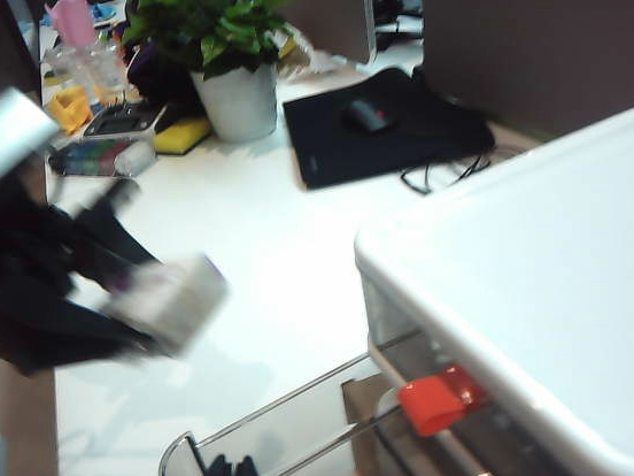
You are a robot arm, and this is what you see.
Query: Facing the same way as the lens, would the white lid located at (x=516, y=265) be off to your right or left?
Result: Right
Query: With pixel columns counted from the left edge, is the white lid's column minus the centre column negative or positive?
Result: Positive
